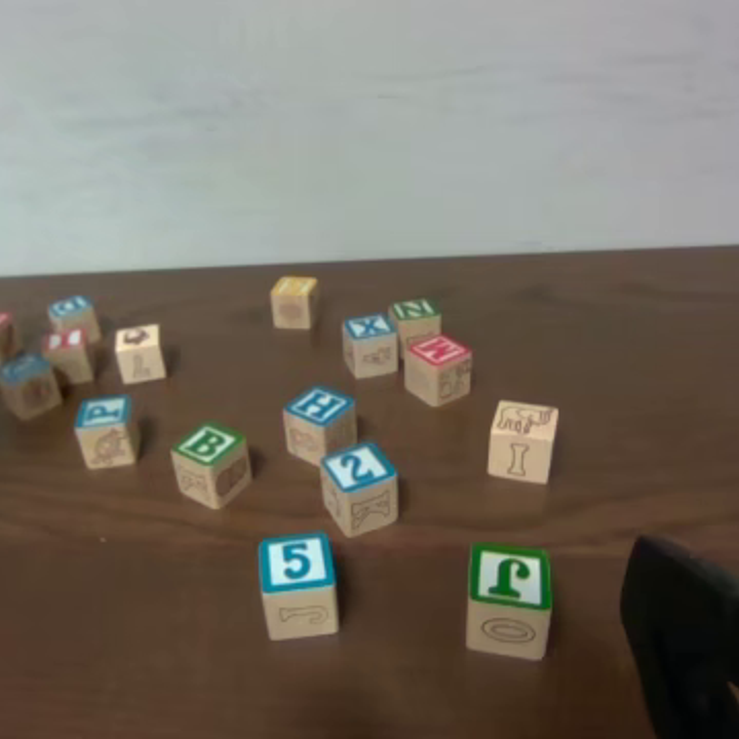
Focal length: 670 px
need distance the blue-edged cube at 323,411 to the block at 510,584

138 millimeters

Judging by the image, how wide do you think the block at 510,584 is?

29 millimeters

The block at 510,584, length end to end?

41 millimeters

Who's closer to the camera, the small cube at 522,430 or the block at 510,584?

The block

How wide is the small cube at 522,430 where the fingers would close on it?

28 millimeters

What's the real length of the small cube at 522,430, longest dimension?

39 millimeters

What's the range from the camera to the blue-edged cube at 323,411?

362 millimeters

